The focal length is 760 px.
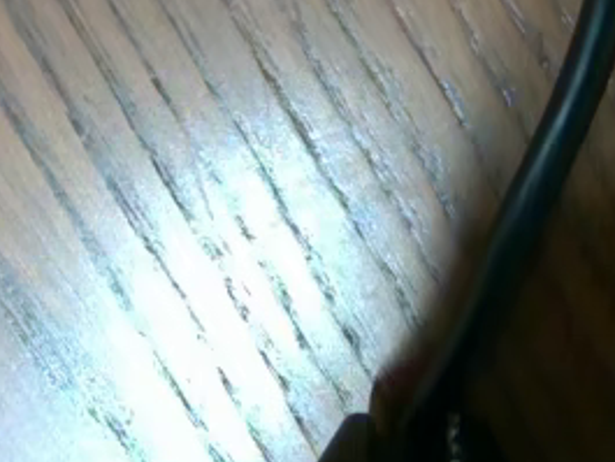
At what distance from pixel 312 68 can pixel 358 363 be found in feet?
0.12

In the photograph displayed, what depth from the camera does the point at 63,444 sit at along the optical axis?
0.376 feet

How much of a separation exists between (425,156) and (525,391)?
0.03 metres

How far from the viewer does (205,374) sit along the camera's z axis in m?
0.10

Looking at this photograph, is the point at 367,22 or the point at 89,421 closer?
the point at 367,22

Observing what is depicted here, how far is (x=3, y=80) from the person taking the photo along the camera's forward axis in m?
0.10

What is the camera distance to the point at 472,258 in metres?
0.09

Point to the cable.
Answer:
(565,121)

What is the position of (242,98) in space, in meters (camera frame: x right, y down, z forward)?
(-0.008, -0.016, 0.093)

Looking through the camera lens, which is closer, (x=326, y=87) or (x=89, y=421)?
(x=326, y=87)

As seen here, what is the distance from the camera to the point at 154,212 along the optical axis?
10.1 centimetres

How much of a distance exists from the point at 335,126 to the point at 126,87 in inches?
1.06

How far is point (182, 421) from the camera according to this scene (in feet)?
0.35

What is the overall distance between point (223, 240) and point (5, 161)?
0.102 ft

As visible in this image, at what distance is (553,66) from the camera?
82 mm

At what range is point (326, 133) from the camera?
0.09m

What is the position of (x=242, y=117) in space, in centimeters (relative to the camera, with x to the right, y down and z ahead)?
(-0.8, -1.4, 9.4)

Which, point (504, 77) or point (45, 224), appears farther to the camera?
point (45, 224)
